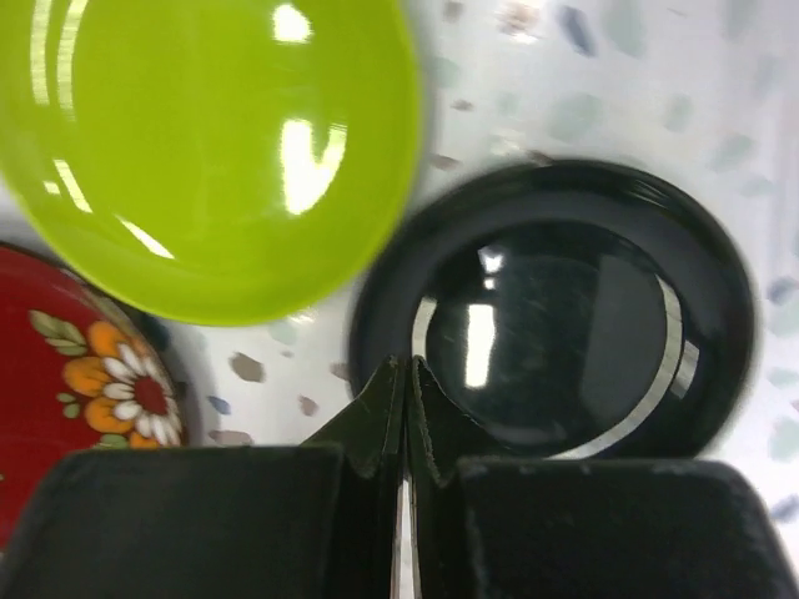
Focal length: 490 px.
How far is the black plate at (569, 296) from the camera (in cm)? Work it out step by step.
Real size ≈ 13.8 cm
Edge pixels: (388, 248), (747, 367)
Size in pixels = √((747 - 388)² + (367 - 248)²) = 378 px
Distance = focal length · real size / size in pixels = 490 · 13.8 / 378 = 17.9 cm
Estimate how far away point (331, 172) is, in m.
0.177
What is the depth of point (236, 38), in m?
0.163
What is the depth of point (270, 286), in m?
0.187
